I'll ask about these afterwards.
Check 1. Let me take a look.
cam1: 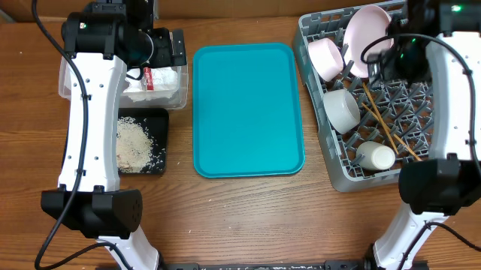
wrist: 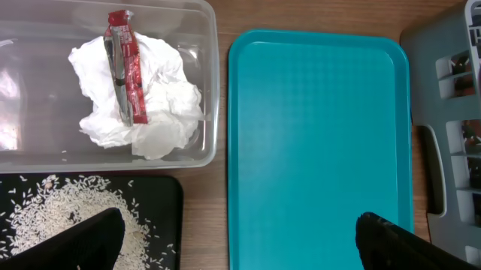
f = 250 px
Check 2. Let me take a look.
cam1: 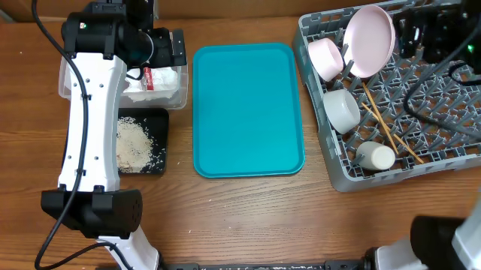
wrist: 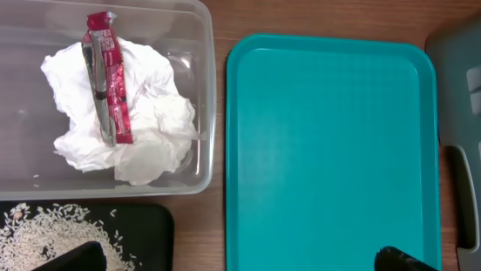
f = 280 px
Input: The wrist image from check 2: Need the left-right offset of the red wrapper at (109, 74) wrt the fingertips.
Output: About 12.7 cm left, I think.
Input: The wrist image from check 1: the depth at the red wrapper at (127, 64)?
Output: Estimated at 27.2 cm.
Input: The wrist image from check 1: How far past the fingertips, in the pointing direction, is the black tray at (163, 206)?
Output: 19.8 cm.
